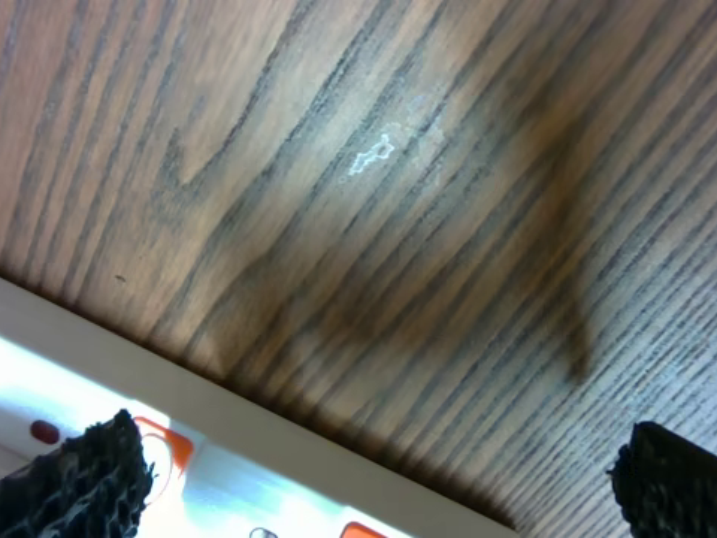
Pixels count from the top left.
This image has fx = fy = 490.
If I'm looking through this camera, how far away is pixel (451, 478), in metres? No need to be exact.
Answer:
0.12 metres
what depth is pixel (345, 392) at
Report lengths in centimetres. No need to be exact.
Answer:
12 centimetres
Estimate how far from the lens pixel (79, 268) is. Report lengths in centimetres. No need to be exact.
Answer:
13 centimetres
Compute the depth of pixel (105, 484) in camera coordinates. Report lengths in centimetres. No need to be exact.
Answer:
8 centimetres
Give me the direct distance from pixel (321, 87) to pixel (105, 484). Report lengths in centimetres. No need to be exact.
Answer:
8 centimetres
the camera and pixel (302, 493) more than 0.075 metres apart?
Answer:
yes
